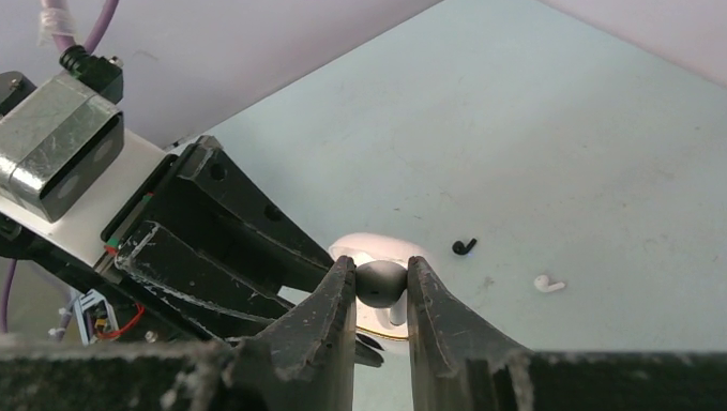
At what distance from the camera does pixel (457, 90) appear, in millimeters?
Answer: 709 millimeters
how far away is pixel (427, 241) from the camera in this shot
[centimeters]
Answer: 55.3 centimeters
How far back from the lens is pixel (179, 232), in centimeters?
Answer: 21.0 centimeters
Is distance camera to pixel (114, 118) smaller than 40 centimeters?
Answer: yes
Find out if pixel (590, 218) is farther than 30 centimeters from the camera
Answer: yes
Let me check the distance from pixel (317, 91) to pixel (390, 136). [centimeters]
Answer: 18.0 centimeters
